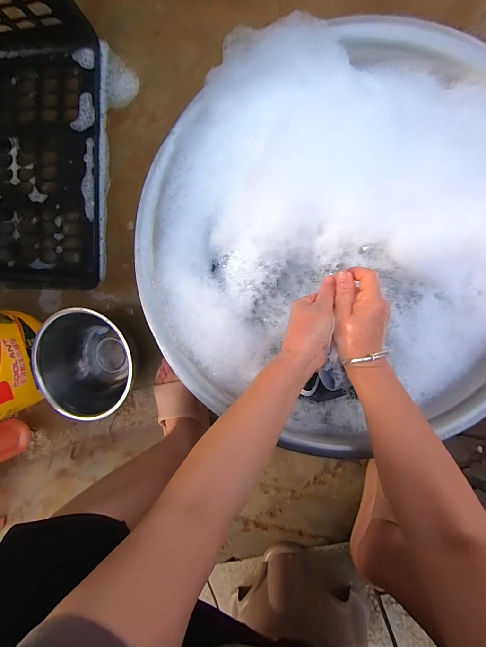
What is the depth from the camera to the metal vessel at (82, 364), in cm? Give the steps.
Edges: (82, 308), (82, 422)
True span across the line of sight ~ 22.8 cm
Span in the image = 422 - 308 = 114 px
Focal length ~ 290 px
Distance = focal length * true span / span in the image = 290 * 22.8 / 114 = 58.0 cm
